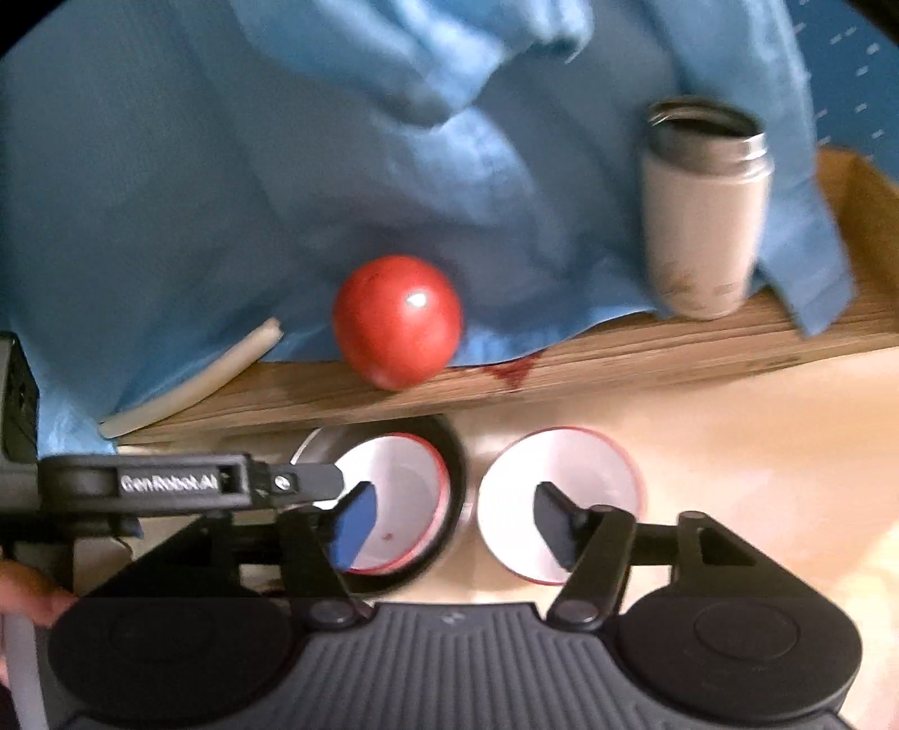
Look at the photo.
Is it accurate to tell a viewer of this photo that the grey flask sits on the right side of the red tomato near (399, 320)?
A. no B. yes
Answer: B
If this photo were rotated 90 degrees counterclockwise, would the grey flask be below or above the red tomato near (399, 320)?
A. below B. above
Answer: B
